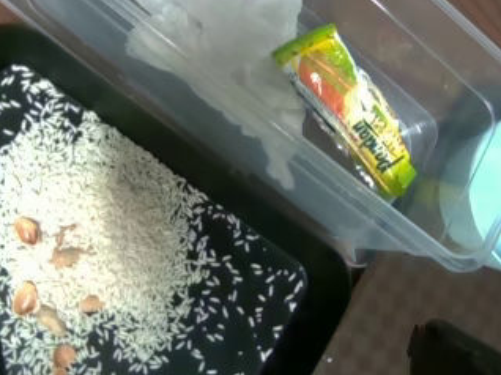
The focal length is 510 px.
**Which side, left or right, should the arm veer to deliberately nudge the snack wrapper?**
right

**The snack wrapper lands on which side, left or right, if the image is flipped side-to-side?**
left

